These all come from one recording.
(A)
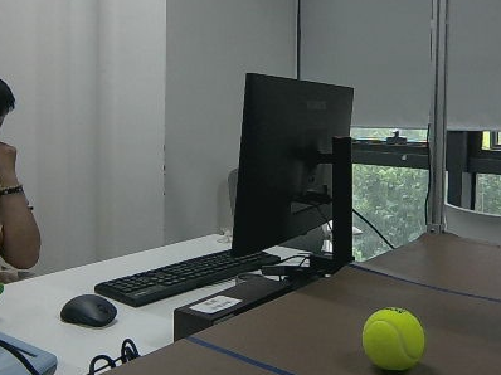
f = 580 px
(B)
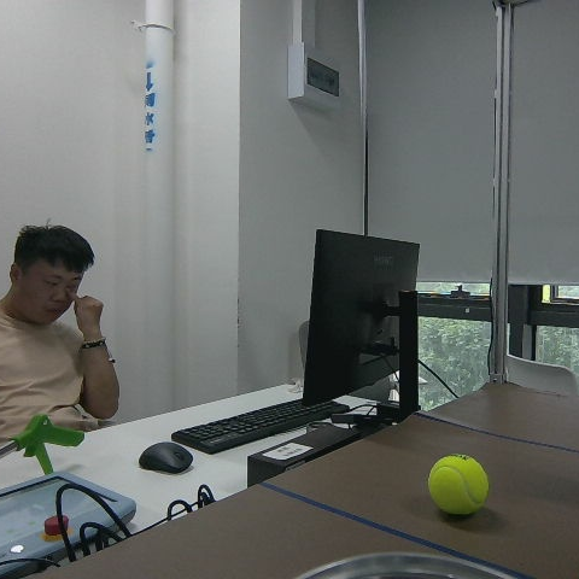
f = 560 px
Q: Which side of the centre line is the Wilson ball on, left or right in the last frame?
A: right
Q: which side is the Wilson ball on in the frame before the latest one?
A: right
